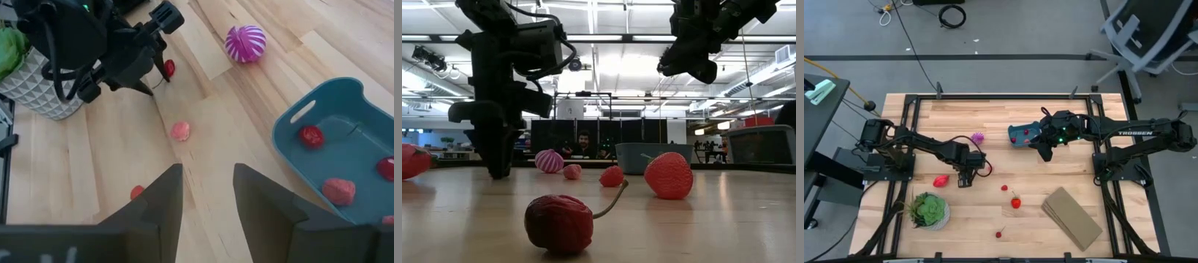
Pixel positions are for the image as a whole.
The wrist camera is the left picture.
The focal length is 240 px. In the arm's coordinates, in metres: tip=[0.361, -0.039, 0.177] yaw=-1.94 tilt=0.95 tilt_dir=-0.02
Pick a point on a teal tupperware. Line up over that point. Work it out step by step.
Teal tupperware: at (348, 155)
Spot straight below the gripper: (274, 225)
Gap right in the image ≈ 0.086 m
Gap up in the image ≈ 0.063 m
Image right, in the arm's axes = (cos(yaw), sin(yaw)) = (cos(-1.94), sin(-1.94)) = (-0.361, -0.933)
Image up, in the arm's axes = (-sin(yaw), cos(yaw)) = (0.933, -0.361)
Move = gap right × image right + gap up × image up = 0.086 × (-0.361, -0.933) + 0.063 × (0.933, -0.361) = (0.028, -0.103) m
Goal = tip + move = (0.361, -0.039) + (0.028, -0.103) = (0.389, -0.142) m
Distance to move = √(0.028² + (-0.103)²) = 0.107 m
Lined up before the move (within 0.02 m)? 0.107 ≥ 0.02, so no
